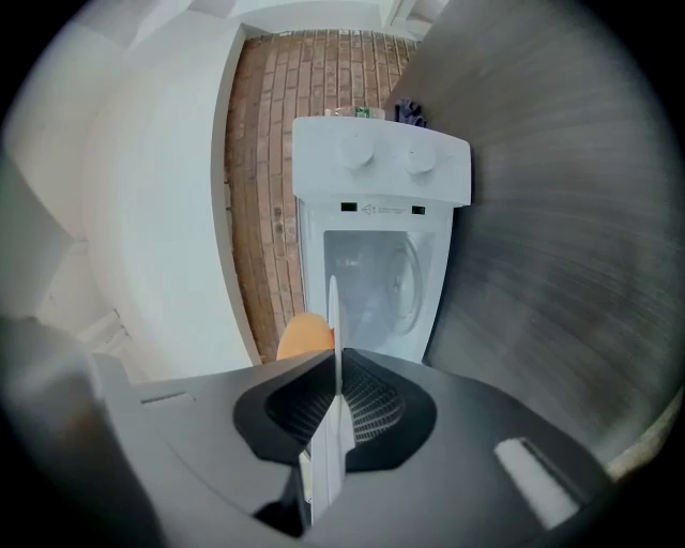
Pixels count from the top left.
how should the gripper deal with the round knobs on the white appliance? Grip one knob gently by its sides and twist it rather than pulling on it.
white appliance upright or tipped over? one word Upright
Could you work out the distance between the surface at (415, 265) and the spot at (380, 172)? It comes to 201 mm.
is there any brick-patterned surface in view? Yes, there's a reddish-brown brick-patterned surface beside the white appliance.
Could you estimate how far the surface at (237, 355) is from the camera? Approximately 739 mm.
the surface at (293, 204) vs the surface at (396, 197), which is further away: I'd go with the surface at (293, 204).
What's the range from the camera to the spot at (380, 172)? Maybe 168 mm.
